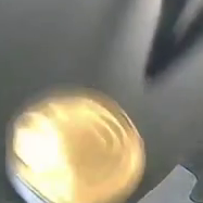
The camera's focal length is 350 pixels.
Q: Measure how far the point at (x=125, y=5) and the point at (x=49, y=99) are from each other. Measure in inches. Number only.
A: 5.8
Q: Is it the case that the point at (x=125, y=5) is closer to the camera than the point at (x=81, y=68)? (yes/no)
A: no
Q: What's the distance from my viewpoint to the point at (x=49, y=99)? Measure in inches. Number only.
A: 12.3
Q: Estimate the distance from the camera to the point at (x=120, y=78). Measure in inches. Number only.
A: 13.4
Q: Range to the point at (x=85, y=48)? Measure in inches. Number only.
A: 13.8
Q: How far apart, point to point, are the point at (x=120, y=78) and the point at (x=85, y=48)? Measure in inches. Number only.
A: 1.8
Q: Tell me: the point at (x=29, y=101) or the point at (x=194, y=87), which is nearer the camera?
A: point at (x=29, y=101)
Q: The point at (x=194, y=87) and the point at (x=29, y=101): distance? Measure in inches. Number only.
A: 6.3
